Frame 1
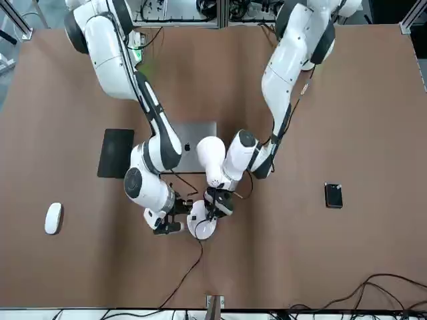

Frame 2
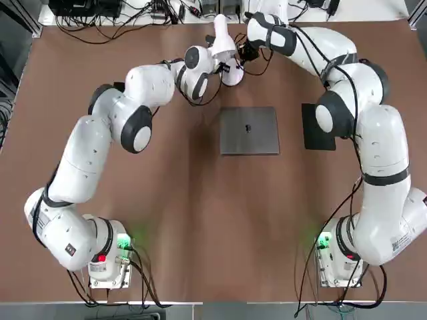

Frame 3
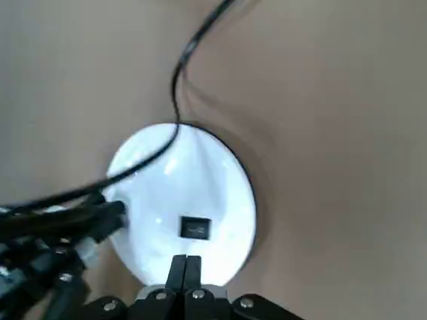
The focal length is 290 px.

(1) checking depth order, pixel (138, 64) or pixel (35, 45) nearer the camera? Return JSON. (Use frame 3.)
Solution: {"answer": "pixel (138, 64)"}
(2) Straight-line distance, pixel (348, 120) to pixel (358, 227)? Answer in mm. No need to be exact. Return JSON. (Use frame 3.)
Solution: {"answer_mm": 74}
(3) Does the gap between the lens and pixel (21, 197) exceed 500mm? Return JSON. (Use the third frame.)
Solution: {"answer": false}
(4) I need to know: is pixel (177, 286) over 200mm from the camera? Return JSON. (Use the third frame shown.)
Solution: {"answer": false}
